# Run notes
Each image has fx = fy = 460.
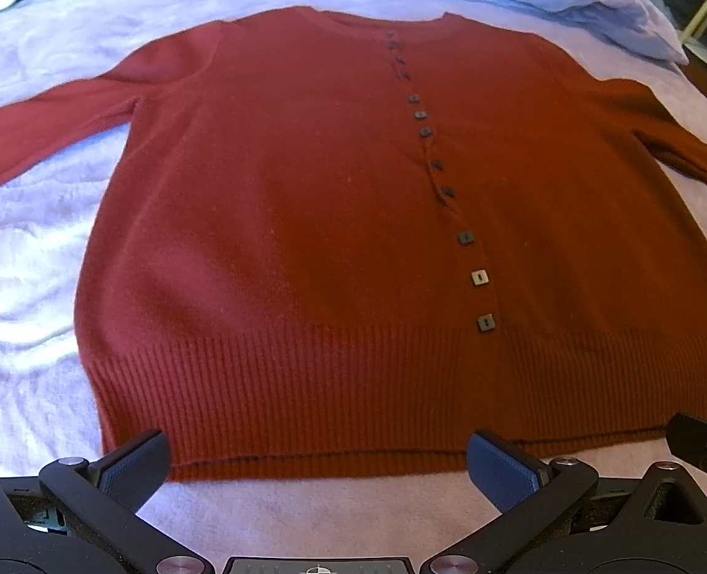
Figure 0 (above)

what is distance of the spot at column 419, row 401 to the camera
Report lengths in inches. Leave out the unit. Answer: 8.7
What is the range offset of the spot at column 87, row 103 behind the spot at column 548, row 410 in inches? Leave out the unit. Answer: 5.6
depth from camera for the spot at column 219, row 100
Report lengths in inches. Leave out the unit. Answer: 14.0
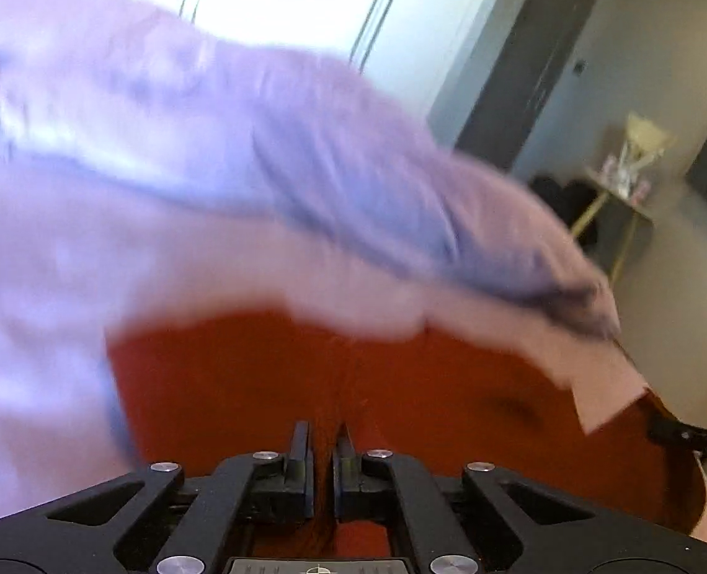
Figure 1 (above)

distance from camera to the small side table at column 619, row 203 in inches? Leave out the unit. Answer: 82.1
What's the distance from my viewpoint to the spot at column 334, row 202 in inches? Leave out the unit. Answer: 25.6
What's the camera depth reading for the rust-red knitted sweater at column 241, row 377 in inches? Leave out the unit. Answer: 14.0
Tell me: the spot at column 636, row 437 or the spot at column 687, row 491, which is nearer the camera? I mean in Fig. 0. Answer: spot at column 687, row 491
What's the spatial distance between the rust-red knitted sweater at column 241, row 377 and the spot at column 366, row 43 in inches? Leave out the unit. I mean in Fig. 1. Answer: 112.1
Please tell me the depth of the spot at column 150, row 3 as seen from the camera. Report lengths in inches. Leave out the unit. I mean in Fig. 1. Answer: 34.9
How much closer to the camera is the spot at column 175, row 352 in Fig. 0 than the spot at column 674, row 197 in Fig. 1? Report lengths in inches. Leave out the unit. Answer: 69.1
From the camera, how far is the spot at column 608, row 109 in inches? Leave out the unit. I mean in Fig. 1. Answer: 98.7
